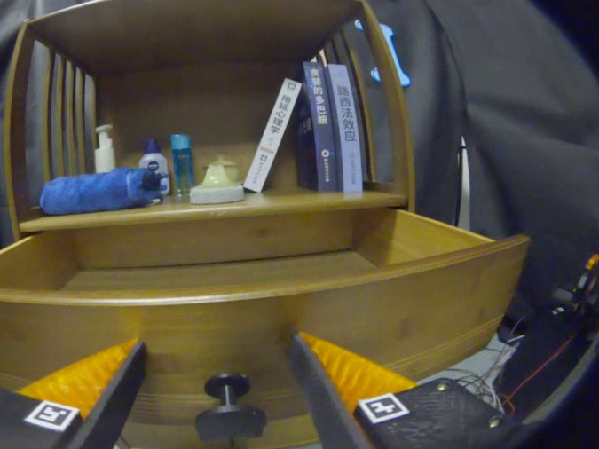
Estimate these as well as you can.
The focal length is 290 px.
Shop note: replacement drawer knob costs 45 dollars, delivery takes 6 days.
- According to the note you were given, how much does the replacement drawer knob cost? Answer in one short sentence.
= The replacement drawer knob costs 45 dollars.
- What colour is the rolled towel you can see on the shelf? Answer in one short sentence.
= The rolled towel is blue.
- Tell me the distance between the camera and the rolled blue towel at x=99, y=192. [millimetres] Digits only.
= 314
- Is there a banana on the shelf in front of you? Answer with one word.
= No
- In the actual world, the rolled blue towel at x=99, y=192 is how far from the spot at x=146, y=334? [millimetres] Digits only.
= 290
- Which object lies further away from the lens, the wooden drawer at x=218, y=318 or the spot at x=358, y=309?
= spot at x=358, y=309
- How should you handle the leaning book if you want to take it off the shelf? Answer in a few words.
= Grip its sides and lift gently.
